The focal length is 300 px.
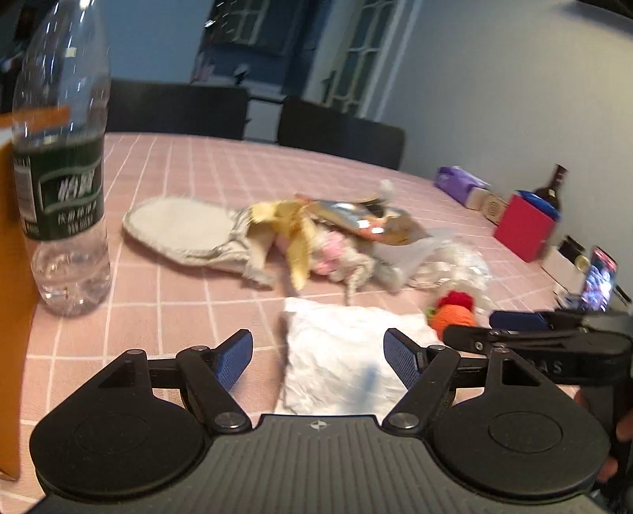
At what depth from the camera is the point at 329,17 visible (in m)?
1.435

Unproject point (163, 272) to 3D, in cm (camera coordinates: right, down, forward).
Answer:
(-11.8, 0.8, 19.9)

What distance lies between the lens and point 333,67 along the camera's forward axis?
5.377 feet

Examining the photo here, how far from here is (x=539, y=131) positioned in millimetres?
580

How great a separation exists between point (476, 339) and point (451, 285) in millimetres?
109

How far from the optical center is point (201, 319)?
178 mm

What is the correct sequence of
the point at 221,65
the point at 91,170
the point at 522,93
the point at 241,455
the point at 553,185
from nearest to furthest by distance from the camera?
the point at 241,455, the point at 91,170, the point at 553,185, the point at 522,93, the point at 221,65

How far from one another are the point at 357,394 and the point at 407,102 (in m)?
1.164

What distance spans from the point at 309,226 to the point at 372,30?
1.689 m

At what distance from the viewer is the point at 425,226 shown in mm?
470

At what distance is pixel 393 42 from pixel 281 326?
1338mm

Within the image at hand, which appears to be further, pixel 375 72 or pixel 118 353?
pixel 375 72

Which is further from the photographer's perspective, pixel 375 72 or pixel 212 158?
pixel 375 72

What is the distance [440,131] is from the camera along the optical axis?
35.43 inches

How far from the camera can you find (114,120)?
465 mm

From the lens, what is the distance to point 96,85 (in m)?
0.090

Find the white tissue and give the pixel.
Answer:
(340, 351)

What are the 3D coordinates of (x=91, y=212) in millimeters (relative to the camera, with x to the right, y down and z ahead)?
(-126, -28, 124)
